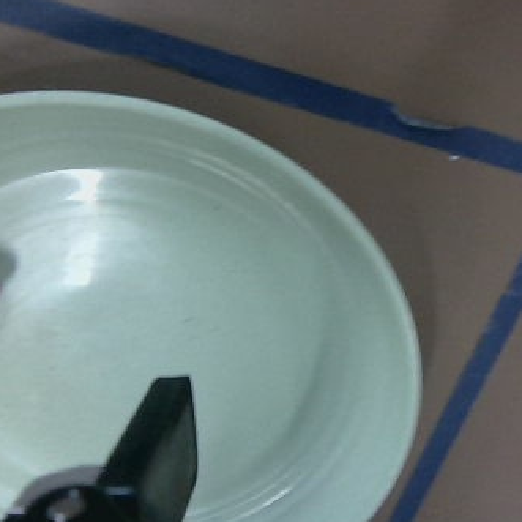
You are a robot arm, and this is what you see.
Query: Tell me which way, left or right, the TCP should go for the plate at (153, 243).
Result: left
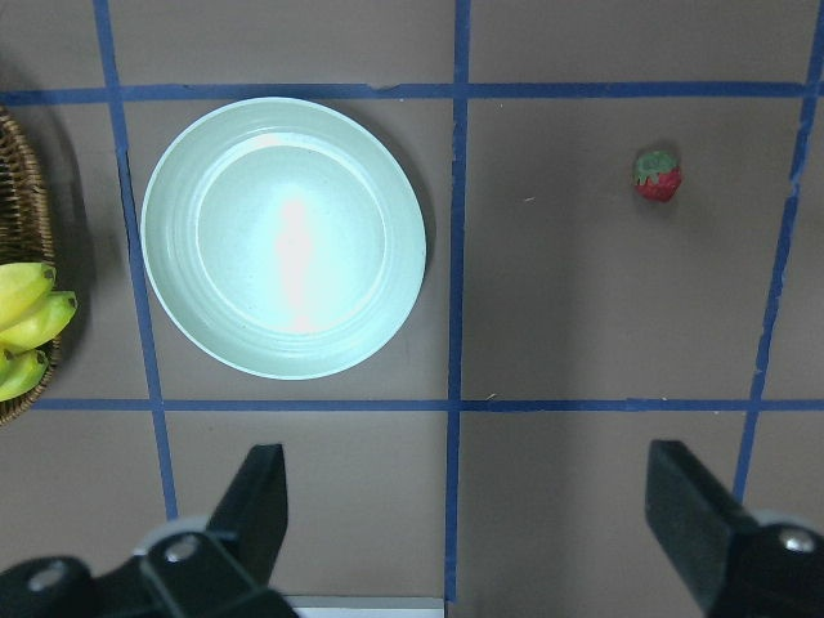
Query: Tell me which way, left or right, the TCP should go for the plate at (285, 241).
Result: left
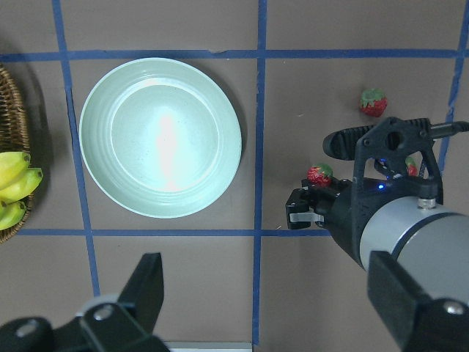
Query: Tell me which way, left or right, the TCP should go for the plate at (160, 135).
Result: left
